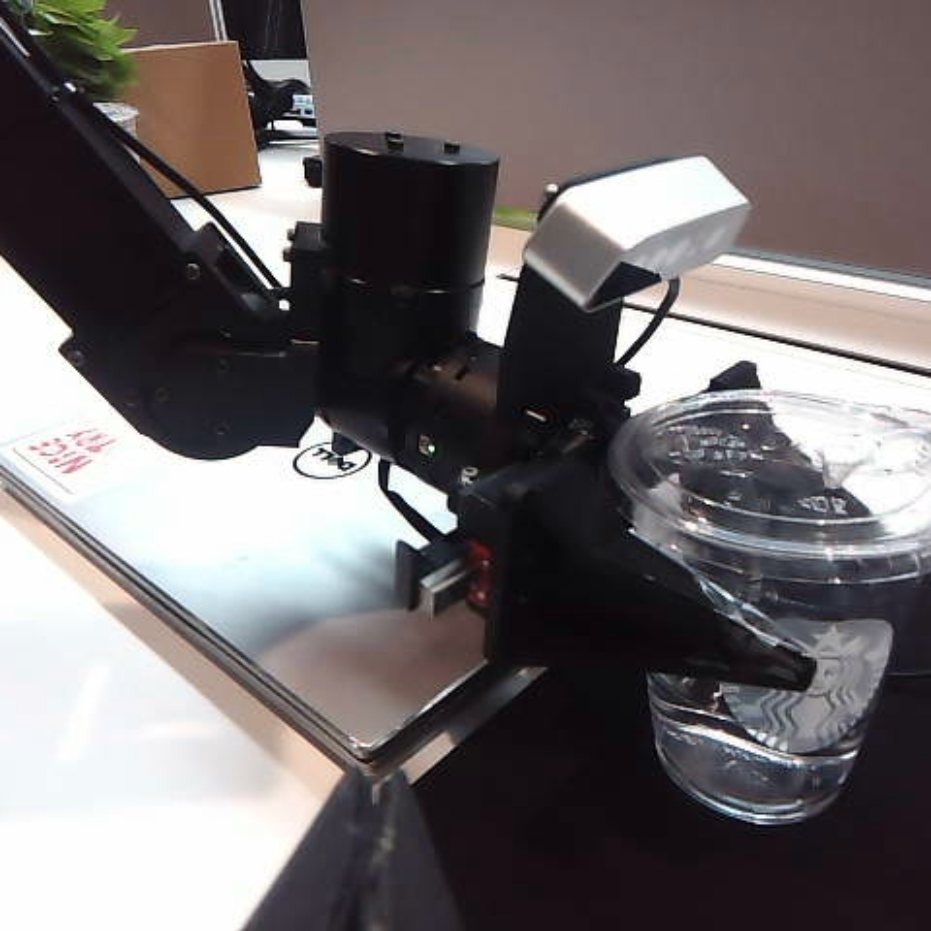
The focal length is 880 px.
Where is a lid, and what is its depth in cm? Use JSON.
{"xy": [757, 483], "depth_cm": 22.3}
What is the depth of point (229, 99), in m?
1.100
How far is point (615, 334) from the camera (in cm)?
27.4
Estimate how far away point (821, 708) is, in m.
0.231
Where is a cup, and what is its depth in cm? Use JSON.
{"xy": [809, 513], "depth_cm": 21.1}
